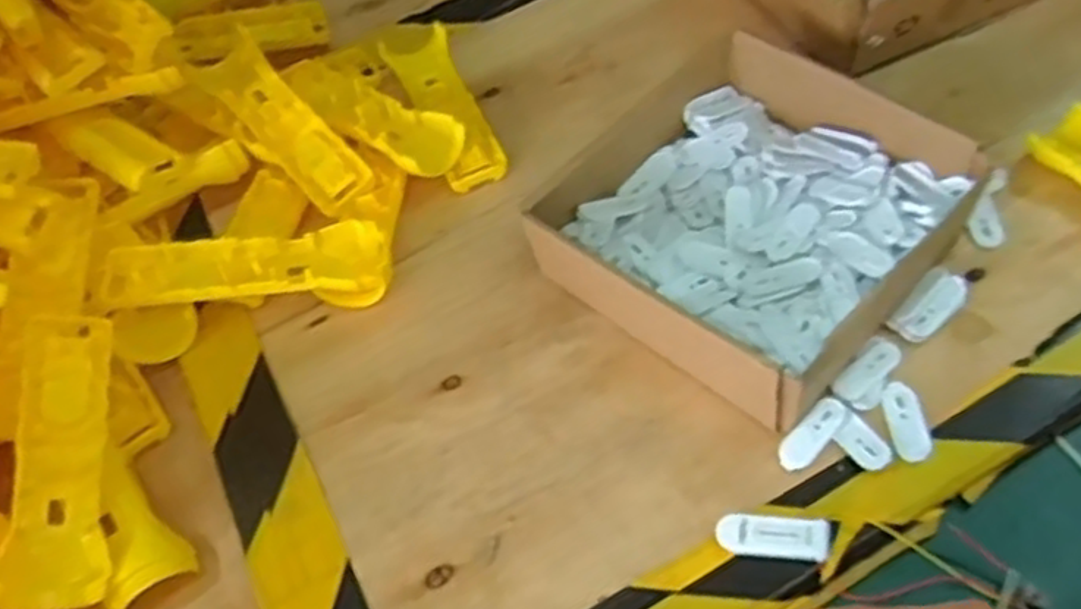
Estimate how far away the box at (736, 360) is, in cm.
57.5
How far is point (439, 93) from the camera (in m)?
0.677
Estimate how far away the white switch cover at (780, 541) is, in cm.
49.6
